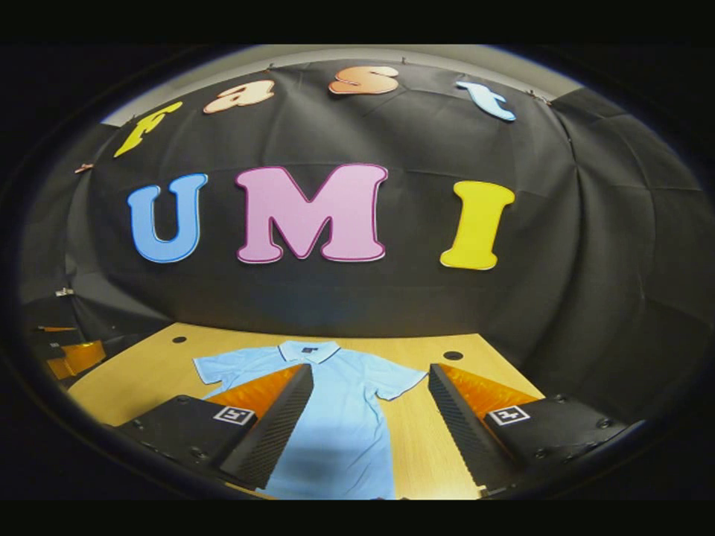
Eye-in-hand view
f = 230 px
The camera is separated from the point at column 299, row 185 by 47.8 centimeters.
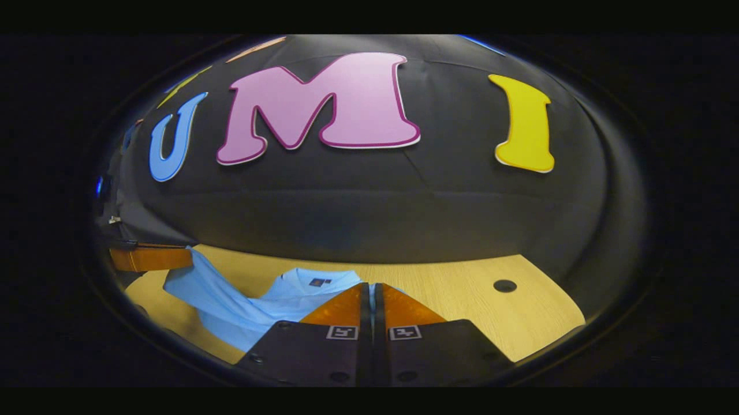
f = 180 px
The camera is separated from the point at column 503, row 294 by 25.9 centimeters.
